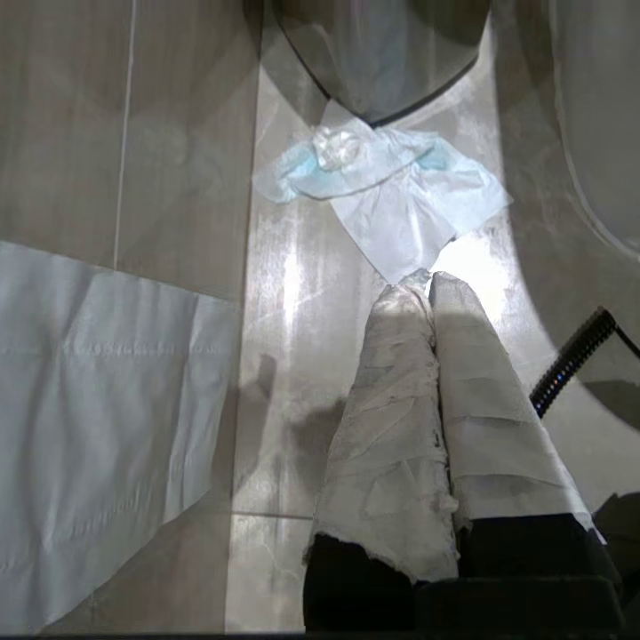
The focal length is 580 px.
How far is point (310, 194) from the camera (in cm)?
64.2
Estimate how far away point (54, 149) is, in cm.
29.8
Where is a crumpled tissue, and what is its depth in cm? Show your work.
Location: (388, 196)
Edge pixels: (351, 236), (423, 132)
Size in pixels = √((423 - 351)² + (236 - 132)²) = 126 px
Physical size ≈ 14.1 cm
Distance from the camera = focal length · physical size / size in pixels = 580 · 14.1 / 126 = 64.9 cm
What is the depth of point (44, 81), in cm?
28.6
